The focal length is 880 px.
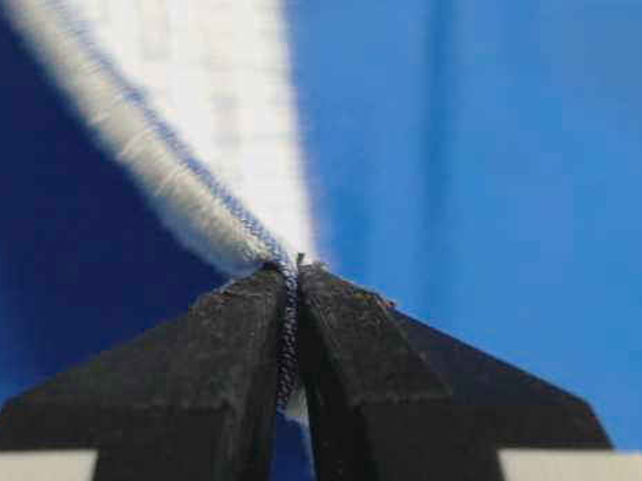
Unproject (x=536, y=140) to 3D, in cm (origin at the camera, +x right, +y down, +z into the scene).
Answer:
(8.3, -3.8, 34.3)

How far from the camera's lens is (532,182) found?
0.34m

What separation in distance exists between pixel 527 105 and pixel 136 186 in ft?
0.51

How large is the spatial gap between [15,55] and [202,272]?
0.10 m

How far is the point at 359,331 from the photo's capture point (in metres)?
0.11

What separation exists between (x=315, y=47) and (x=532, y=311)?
0.411ft

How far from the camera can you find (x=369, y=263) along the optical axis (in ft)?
1.01

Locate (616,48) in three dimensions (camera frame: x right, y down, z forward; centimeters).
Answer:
(12.1, -7.8, 36.8)

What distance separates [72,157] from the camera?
11.49 inches

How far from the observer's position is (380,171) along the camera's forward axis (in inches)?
12.58

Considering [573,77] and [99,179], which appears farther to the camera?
[573,77]

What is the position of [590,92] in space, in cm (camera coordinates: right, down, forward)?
(10.7, -5.9, 35.7)

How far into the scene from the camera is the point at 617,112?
1.173 ft

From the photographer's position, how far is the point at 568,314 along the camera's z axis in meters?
0.32

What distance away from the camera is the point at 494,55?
350mm

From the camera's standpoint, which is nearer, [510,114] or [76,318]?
[76,318]

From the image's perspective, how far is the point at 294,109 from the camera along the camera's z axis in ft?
1.04

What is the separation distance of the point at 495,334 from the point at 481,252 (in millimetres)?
30

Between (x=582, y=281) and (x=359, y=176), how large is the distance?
91mm

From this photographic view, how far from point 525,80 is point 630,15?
0.206ft
